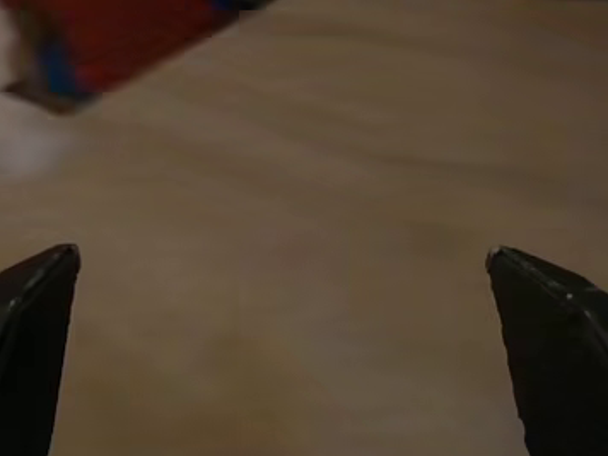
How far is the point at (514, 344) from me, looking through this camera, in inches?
The point at (514, 344) sits about 4.2 in away.
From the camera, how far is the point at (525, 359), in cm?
Around 10.2 cm.
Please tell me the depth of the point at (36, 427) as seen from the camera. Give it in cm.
Approximately 8.6 cm.
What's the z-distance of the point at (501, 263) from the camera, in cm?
Looks like 10.8 cm.
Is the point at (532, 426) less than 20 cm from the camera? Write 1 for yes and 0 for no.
1
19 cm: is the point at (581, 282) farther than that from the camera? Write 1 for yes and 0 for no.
0
